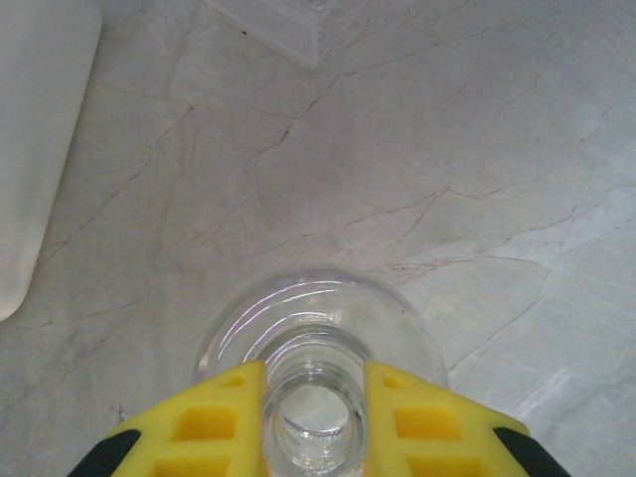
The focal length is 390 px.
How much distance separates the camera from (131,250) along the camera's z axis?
7.66 inches

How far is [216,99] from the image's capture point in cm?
21.3

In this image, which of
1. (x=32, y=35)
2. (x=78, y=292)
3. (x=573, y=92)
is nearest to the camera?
(x=32, y=35)

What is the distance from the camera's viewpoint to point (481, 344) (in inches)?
7.13

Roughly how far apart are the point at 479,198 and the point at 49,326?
22.2 cm

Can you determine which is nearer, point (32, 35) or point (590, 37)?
point (32, 35)

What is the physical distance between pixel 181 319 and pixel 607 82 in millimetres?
258

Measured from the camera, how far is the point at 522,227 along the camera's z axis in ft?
0.636

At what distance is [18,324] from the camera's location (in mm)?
187

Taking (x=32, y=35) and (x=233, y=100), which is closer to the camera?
(x=32, y=35)

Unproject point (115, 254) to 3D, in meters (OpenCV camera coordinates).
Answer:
(-0.098, 0.008, 0.194)

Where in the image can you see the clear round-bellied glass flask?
[318,318]

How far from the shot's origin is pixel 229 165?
0.670 ft

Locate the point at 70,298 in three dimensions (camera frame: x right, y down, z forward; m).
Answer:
(-0.119, 0.029, 0.190)

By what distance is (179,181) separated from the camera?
0.203m

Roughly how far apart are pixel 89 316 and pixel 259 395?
150 millimetres

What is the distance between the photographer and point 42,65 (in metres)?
0.173

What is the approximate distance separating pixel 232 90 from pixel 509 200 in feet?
0.519
